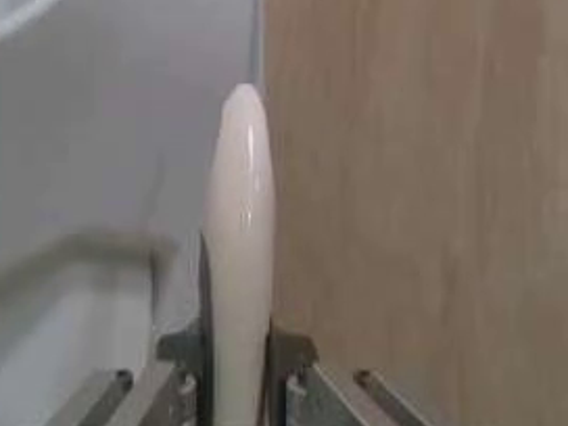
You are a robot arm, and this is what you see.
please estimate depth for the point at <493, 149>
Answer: Depth: 561 mm.
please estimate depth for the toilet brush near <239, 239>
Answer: Depth: 176 mm.
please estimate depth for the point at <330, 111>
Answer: Depth: 649 mm.
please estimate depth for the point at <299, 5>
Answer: Depth: 680 mm.
